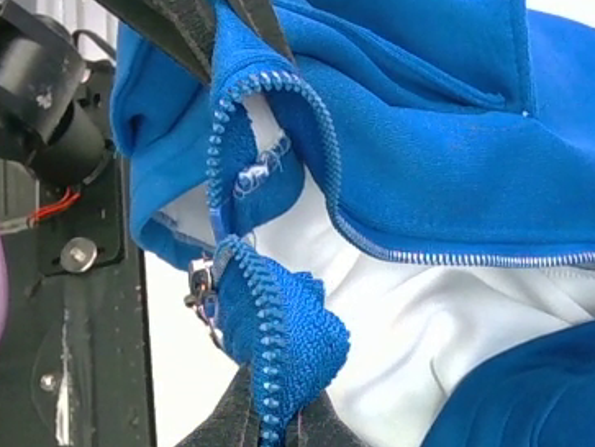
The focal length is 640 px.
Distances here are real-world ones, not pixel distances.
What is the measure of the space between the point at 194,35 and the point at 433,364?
288mm

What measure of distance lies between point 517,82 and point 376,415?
0.224m

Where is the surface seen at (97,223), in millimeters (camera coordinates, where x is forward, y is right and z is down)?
(519, -160, 1)

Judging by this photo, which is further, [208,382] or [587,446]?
[208,382]

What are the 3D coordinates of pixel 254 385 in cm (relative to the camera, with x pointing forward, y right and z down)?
(11.1, -0.8, 2.8)

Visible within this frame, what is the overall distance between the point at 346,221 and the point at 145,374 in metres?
0.310

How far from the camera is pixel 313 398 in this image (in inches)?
4.46

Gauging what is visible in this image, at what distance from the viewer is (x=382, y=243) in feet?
0.679

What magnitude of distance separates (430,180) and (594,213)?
8.8 cm

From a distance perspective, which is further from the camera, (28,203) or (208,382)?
(28,203)

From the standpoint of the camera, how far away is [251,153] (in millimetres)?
148

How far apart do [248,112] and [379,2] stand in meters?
0.117

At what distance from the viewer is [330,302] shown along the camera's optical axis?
0.399 metres

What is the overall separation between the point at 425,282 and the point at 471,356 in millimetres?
52

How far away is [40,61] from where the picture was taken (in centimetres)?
43.7

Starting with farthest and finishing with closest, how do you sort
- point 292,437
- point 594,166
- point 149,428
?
point 149,428 → point 594,166 → point 292,437

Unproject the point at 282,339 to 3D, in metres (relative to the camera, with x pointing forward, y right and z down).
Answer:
(0.112, -0.003, 0.020)

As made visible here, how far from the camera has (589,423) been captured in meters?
0.287

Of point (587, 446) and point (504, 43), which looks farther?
point (587, 446)

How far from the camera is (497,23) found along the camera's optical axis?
23.0cm

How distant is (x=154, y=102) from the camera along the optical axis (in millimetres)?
267

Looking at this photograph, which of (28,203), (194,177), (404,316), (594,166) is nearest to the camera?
(594,166)

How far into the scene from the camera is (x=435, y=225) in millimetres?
213
